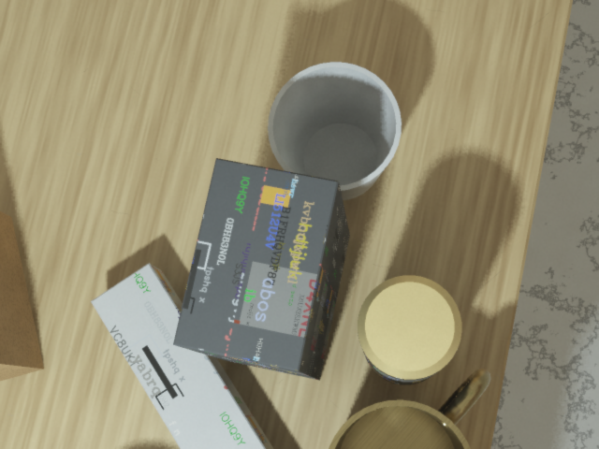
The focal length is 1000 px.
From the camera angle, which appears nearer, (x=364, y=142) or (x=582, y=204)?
(x=364, y=142)

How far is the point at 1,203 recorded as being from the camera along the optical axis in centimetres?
67.8

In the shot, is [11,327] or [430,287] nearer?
[430,287]

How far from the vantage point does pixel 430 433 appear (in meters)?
0.62

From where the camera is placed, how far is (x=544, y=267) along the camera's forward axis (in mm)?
1256

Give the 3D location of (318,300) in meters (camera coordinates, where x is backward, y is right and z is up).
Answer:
(-0.516, 0.010, -0.039)

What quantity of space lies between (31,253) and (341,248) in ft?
0.71

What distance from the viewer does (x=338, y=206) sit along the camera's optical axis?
52.4cm

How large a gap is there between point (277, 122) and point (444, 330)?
16.9 centimetres

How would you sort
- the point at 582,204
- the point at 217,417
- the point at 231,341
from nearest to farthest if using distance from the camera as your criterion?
the point at 231,341, the point at 217,417, the point at 582,204

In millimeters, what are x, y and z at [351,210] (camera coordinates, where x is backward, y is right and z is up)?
(-657, 34, 9)

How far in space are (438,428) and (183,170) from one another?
9.28 inches

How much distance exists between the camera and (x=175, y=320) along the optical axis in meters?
0.62

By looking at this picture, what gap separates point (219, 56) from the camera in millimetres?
684

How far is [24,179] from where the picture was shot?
0.68 meters

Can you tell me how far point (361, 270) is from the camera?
2.131 ft

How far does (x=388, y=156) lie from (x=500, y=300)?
0.13 metres
